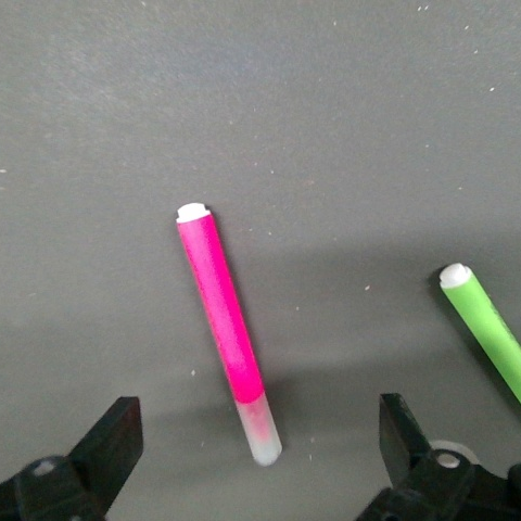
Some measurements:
Euclidean distance to the green pen at (460, 284) from fingertips: 0.106 metres
EE-frame delta to the pink marker at (197, 228): 0.029 metres to the left / 0.076 metres up / 0.024 metres forward
